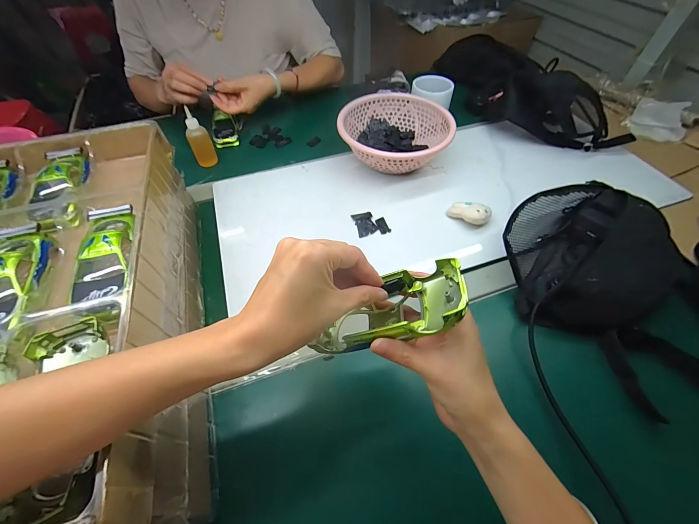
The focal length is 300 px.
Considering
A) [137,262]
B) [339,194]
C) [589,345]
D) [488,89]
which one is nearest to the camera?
[137,262]

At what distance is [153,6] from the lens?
615 mm

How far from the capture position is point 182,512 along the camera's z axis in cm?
22.9

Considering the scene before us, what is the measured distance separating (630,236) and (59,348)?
0.599 metres

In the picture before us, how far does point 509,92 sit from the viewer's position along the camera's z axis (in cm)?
60.6

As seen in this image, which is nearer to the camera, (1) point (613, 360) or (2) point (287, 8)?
(1) point (613, 360)

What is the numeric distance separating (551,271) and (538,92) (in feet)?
1.221

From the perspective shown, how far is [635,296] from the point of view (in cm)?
35.9

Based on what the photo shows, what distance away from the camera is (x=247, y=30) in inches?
26.15

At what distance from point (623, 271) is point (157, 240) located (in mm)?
538

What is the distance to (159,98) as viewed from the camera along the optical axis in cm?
64.8

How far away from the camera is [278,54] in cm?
70.5

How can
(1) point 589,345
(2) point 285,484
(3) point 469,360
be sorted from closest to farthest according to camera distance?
(3) point 469,360
(2) point 285,484
(1) point 589,345

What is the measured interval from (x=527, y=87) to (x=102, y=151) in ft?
2.382

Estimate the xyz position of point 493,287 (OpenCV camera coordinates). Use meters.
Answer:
(0.199, 0.035, 0.418)

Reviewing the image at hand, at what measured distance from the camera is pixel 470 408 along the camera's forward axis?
210 millimetres

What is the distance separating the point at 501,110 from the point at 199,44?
0.667 metres

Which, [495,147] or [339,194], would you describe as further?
[495,147]

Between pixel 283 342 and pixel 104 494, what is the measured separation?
0.405 feet

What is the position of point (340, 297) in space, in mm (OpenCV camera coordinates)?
(-6, 25, 213)

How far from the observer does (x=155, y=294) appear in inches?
11.14

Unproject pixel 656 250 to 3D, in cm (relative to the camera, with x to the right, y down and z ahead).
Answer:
(36.8, -1.3, 36.2)

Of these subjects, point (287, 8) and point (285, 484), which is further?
point (287, 8)
